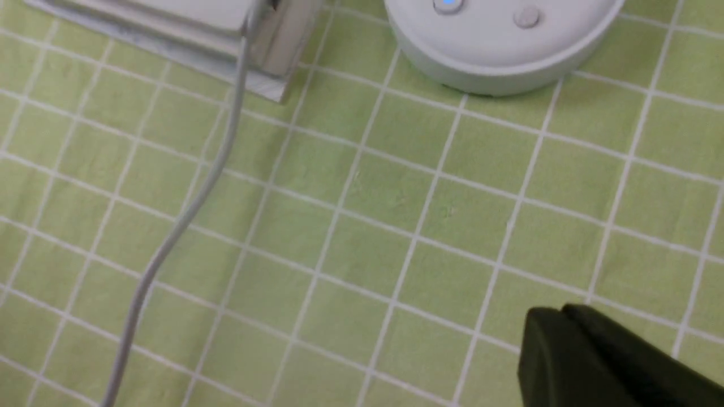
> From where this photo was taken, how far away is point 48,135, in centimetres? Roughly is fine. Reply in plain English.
Close to 34 centimetres.
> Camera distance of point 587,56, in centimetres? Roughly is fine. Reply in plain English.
I'd estimate 29 centimetres.
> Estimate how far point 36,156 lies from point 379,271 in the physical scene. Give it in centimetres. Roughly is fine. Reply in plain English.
Best guess: 24 centimetres.
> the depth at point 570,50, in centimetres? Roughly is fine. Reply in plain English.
Around 27 centimetres.
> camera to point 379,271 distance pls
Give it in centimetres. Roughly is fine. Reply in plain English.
Maybe 29 centimetres.
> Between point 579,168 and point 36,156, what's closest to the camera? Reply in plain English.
Point 579,168 is closest.
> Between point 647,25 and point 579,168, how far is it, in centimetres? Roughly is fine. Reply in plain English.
It comes to 9 centimetres.
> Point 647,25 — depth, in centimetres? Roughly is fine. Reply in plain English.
It's about 29 centimetres away.
